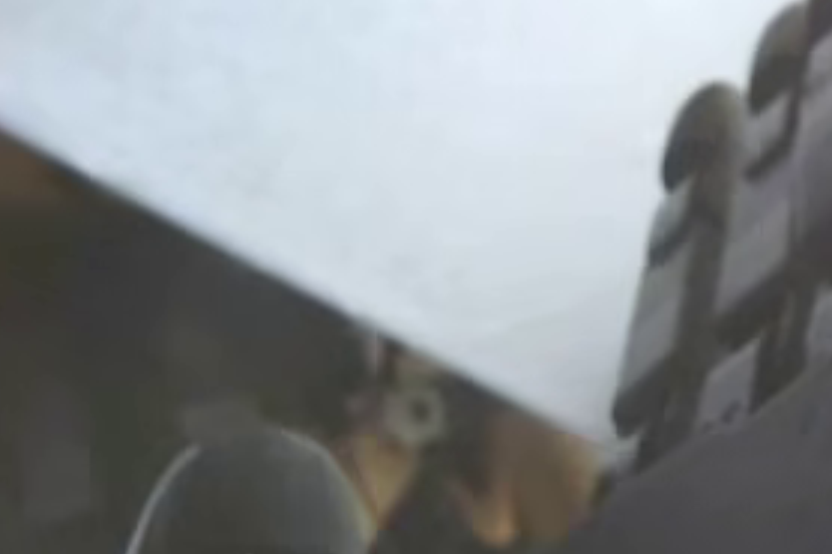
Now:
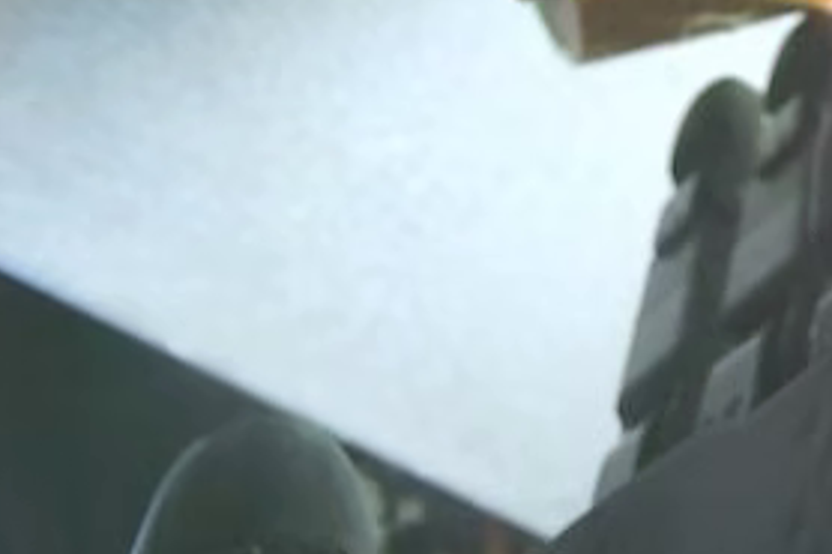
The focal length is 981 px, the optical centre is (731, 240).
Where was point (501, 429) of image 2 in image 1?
[425, 259]
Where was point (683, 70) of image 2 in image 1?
out of view
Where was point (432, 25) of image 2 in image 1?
out of view
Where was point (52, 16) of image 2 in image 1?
out of view
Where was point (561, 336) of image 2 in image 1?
[474, 156]
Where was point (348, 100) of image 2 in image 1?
out of view
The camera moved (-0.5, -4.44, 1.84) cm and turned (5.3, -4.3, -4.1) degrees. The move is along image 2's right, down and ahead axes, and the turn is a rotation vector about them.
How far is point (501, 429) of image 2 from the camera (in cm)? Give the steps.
Same point in image 1: (425, 259)
Lens distortion: small
With the camera's turn undone = (425, 259) rotated by (-5.3, 4.3, 4.1) degrees = (499, 330)
Parallax in y = 330 - 429 = -99 px
Pixels from centre = 330 - 240 = 90 px
Depth = (focal length × move down - pixels from centre × move ahead) / parallax = (981 × (-4.44) - 90 × 1.84) / (-99) = (-4355.64 - 165.6) / (-99) = -4521.24 / (-99) = 45.7 cm
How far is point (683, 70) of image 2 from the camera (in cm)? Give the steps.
Same point in image 1: out of view, so can't triangulate
Estimated depth ≈ 32.0 cm
